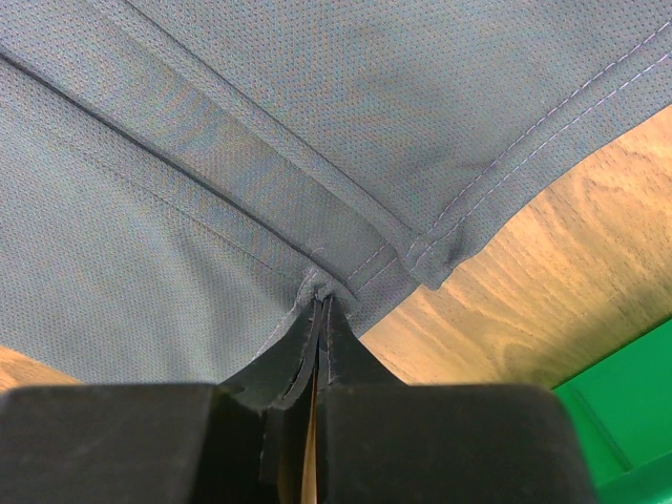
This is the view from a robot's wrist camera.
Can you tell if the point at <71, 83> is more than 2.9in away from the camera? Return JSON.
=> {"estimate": true}
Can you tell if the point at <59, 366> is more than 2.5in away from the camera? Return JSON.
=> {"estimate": true}
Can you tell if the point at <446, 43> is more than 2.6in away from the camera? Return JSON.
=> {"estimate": true}
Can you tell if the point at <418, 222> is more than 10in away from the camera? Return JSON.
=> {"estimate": false}
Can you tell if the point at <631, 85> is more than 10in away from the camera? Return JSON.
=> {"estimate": false}
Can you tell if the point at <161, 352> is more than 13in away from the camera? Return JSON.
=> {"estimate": false}
